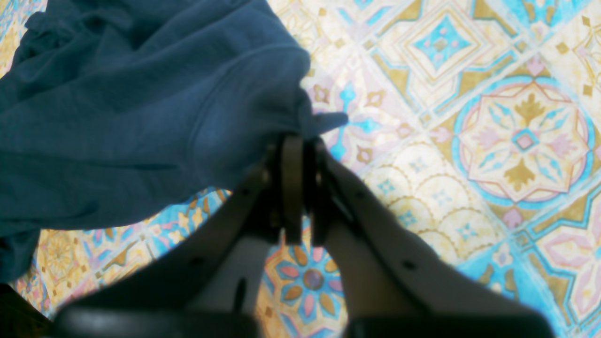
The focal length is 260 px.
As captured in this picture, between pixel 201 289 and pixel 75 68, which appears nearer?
pixel 201 289

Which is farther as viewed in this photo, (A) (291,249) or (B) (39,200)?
(B) (39,200)

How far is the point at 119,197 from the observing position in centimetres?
23.4

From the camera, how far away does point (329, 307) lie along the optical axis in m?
0.21

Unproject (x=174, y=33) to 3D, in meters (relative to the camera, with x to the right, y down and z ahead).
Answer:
(-0.104, -0.112, 0.211)

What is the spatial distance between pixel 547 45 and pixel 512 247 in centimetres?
13.9

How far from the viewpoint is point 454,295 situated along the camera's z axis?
0.05 metres

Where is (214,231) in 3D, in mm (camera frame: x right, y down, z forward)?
(-23, 17, 69)

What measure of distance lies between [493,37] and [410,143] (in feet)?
0.30

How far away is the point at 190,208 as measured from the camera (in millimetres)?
235

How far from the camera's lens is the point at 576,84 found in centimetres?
16.6

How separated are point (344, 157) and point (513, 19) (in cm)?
15.1

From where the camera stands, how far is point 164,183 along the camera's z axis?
0.23 m

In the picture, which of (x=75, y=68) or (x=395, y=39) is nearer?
(x=395, y=39)

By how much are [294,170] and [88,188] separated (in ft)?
0.80

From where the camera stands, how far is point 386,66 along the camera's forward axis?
0.20 metres

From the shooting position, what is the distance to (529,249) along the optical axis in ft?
0.56
